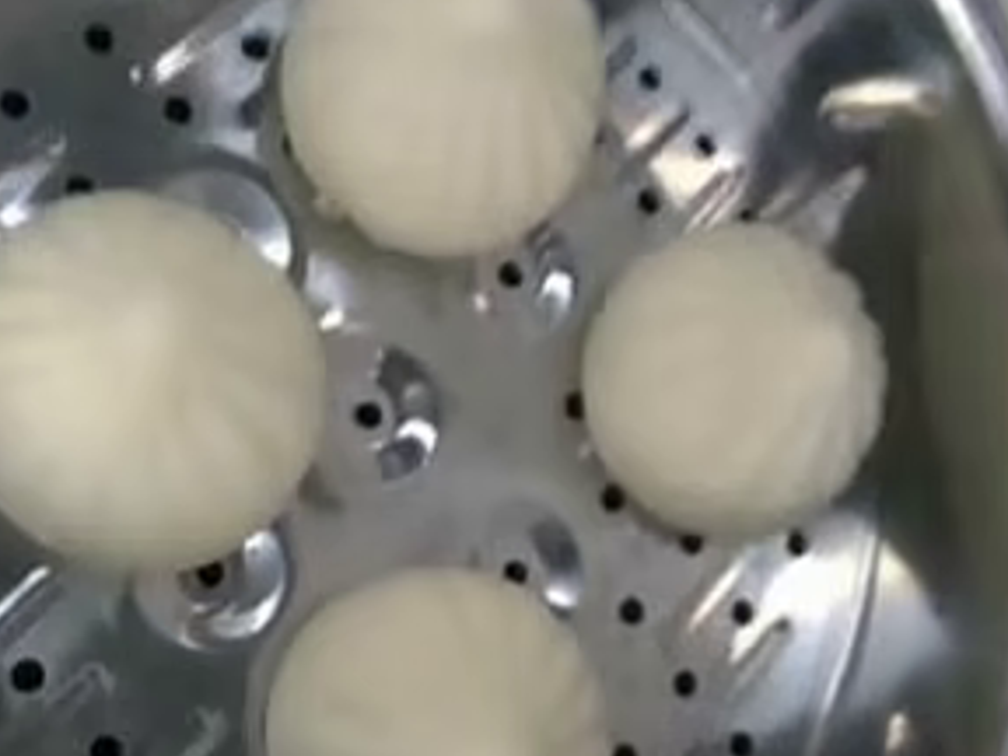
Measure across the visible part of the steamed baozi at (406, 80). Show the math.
Physical span ≈ 6.8 cm
Edges: (281, 80), (603, 80)
Apparent span = 603 − 281 = 322 px
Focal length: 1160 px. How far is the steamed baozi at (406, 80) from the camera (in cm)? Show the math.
Distance = focal length × physical span ÷ apparent span = 1160 × 6.8 ÷ 322 = 24.5 cm
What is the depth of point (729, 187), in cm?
29.3
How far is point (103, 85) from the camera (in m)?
0.257
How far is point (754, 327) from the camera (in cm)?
24.6
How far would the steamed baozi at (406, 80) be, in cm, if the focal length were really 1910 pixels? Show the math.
Distance = focal length × physical span ÷ apparent span = 1910 × 6.8 ÷ 322 = 40.3 cm
